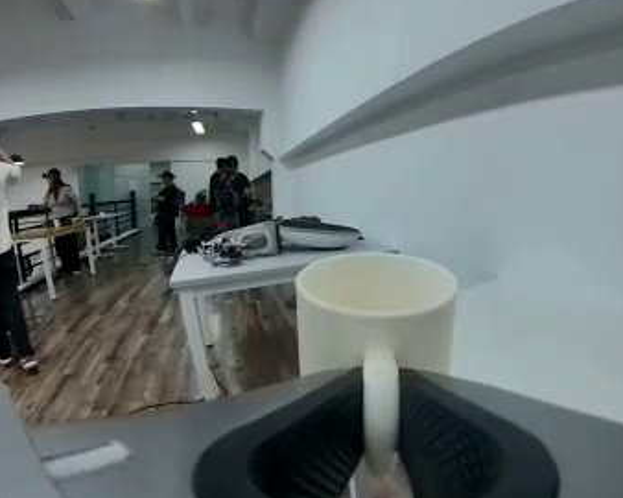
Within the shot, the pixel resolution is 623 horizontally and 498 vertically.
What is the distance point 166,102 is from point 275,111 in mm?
1286

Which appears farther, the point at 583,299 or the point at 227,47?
the point at 227,47

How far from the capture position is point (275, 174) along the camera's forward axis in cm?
337.3

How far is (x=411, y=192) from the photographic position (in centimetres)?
113.5

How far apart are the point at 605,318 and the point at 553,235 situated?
25.2 centimetres

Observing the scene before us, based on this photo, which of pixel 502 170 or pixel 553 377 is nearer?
pixel 553 377

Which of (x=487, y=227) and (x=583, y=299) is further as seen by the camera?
(x=487, y=227)

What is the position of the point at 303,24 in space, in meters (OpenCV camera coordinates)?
(-0.183, -2.041, 2.159)

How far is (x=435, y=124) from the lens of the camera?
945 millimetres

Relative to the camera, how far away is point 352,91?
1293 mm

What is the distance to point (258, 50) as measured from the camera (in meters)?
3.080

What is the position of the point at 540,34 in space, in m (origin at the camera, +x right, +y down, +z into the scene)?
(0.537, -0.547, 0.419)

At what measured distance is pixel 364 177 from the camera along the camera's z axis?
1551 mm

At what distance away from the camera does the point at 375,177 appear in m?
1.426

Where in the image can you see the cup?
[376,316]

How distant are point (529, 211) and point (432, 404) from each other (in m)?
0.781

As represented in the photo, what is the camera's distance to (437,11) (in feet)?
2.187

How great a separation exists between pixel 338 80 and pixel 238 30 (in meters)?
2.509
